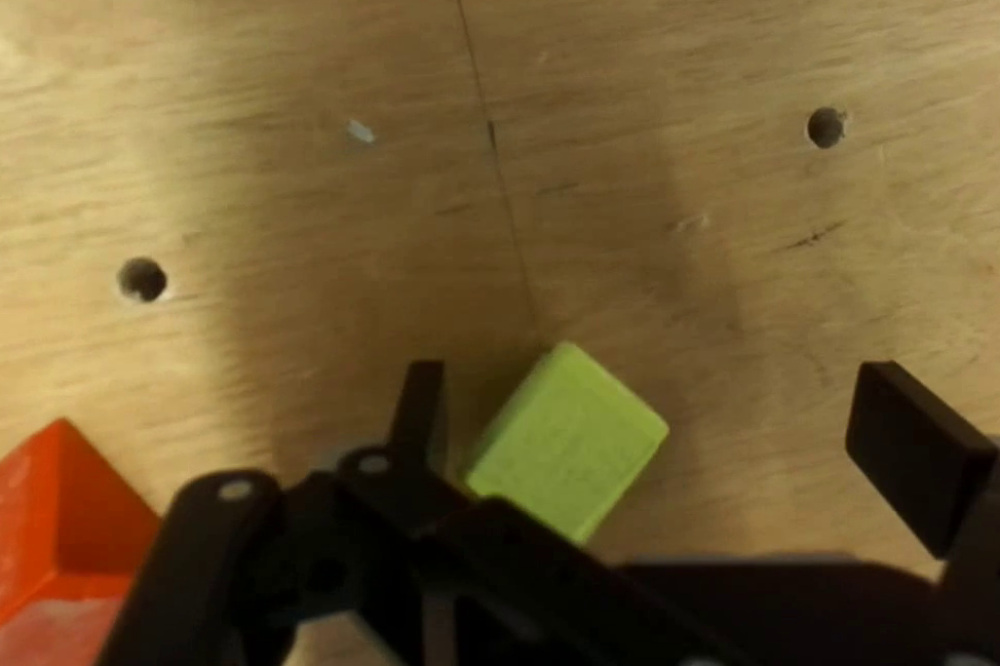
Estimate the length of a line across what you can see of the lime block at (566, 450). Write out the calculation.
Real span ≈ 2.9 cm
Opposite edges: (505, 403), (623, 495)
Apparent span = √((623 − 505)² + (495 − 403)²) = 150 px
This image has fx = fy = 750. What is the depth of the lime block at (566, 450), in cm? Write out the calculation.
Distance from the camera = focal length × real span / apparent span = 750 × 2.9 / 150 = 14.5 cm
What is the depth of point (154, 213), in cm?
15.8
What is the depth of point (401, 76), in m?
0.164
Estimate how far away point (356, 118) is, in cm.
16.3
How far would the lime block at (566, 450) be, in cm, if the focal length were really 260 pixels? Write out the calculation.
Distance from the camera = focal length × real span / apparent span = 260 × 2.9 / 150 = 5.0 cm
